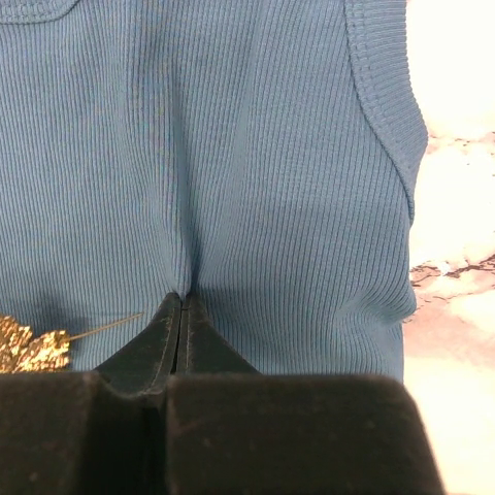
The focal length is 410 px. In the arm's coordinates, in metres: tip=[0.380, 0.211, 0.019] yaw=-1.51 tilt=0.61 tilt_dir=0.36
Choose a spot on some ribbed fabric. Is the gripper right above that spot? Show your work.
Ribbed fabric: at (81, 160)
Going straight down, the gripper lands at: (184, 302)
Gap right in the image: about -0.034 m
Gap up in the image: about 0.052 m
Image right, in the arm's axes = (cos(yaw), sin(yaw)) = (cos(-1.51), sin(-1.51)) = (0.061, -0.998)
Image up, in the arm's axes = (-sin(yaw), cos(yaw)) = (0.998, 0.061)
Move = gap right * image right + gap up * image up = -0.034 * (0.061, -0.998) + 0.052 * (0.998, 0.061) = (0.050, 0.037) m
New position = tip + move = (0.380, 0.211) + (0.050, 0.037) = (0.430, 0.248) m
Length of the move = sqrt(0.050^2 + 0.037^2) = 0.062 m
Lined up (within 0.02 m)? 0.062 >= 0.02, so no
